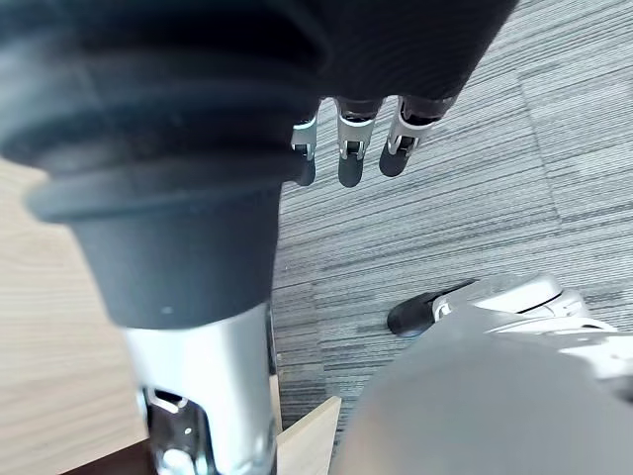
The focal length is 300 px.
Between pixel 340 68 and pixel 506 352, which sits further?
pixel 506 352

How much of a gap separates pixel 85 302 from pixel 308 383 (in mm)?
472

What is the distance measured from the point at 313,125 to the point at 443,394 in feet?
0.483

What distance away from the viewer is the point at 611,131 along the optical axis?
0.484 m

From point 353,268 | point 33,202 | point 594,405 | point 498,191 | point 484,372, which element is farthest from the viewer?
point 353,268

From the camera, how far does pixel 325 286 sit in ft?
2.235

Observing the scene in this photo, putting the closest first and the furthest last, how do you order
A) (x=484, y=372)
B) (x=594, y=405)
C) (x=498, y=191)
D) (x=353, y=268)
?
(x=594, y=405)
(x=484, y=372)
(x=498, y=191)
(x=353, y=268)

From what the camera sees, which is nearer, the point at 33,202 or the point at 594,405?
the point at 33,202

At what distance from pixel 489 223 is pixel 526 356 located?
461mm

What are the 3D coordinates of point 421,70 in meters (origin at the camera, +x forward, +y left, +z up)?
(0.071, -0.028, 0.043)

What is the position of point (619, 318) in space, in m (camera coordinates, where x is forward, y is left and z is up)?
(0.450, -0.489, -0.108)

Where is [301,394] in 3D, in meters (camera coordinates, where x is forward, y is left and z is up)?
(0.670, 0.012, -0.328)

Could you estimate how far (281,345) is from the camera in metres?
0.711

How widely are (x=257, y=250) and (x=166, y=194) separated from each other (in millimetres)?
22

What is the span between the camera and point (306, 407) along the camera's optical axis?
2.168 feet

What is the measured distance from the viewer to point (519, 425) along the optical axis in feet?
0.393

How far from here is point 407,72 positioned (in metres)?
0.071

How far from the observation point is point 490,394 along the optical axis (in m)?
0.139

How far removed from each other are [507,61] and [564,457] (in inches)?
28.14

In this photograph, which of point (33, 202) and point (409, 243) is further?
point (409, 243)

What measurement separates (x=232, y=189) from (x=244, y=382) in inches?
1.74

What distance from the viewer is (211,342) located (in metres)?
0.064

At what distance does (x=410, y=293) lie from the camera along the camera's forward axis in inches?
23.45
